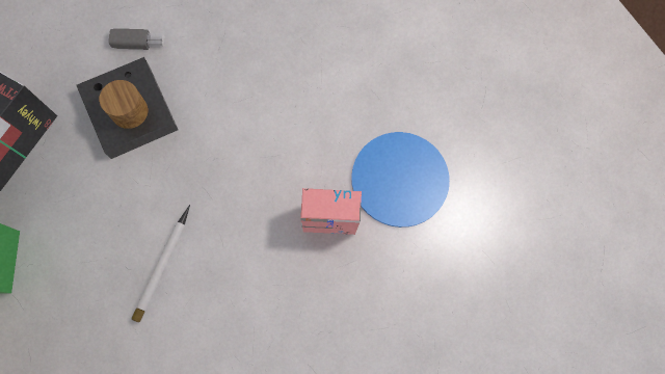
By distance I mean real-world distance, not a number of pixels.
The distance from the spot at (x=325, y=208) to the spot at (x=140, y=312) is 19 cm.
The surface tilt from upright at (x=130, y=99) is 90°.
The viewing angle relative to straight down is 15°.
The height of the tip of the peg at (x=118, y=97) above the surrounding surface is 3 cm.
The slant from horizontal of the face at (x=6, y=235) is 90°.
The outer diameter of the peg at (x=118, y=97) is 3 cm.
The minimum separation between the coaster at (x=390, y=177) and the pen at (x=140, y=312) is 15 cm.
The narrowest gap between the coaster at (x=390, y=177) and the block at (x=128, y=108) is 17 cm.
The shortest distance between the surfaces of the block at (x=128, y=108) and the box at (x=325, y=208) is 14 cm.
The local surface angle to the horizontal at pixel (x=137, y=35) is 1°.
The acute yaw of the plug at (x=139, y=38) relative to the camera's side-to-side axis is 1°.
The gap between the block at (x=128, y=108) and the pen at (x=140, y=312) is 8 cm.
